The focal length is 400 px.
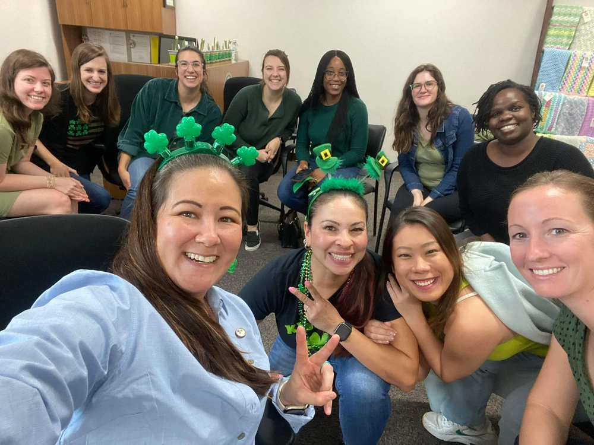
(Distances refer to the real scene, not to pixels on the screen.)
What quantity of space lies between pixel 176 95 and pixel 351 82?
122 centimetres

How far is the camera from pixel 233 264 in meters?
1.01

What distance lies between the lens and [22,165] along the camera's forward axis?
2.18m

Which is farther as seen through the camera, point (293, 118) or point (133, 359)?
point (293, 118)

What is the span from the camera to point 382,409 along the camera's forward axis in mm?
1300

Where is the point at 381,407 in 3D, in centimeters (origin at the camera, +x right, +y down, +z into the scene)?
(28, 61, 129)

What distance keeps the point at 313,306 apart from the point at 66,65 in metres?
4.19

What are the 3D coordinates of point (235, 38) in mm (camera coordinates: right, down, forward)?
(-713, -2133, 4586)

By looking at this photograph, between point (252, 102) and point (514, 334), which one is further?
point (252, 102)

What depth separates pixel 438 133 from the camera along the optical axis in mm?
2475

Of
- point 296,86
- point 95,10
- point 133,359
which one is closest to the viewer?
point 133,359

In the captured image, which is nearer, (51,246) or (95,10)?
(51,246)

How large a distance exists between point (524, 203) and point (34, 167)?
239 cm

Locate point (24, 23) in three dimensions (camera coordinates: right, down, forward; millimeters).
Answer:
(-2430, -1774, 3518)

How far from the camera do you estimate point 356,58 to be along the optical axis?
4.44 metres

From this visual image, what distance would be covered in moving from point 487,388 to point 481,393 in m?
0.03

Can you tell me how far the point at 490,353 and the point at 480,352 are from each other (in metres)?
0.05

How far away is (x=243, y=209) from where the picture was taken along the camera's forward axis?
102 centimetres

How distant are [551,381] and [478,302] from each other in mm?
271

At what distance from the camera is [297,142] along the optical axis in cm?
296

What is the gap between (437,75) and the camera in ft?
8.05

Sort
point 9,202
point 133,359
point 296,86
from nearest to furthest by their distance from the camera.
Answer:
point 133,359
point 9,202
point 296,86

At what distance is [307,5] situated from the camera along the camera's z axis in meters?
4.31
